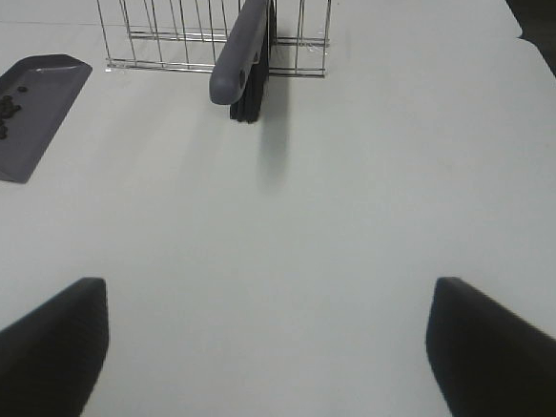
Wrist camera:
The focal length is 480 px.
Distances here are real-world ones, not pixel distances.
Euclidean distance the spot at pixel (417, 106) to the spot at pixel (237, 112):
22 cm
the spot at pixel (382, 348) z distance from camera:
38 cm
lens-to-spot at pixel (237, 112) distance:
57 cm
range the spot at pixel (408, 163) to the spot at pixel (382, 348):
22 cm
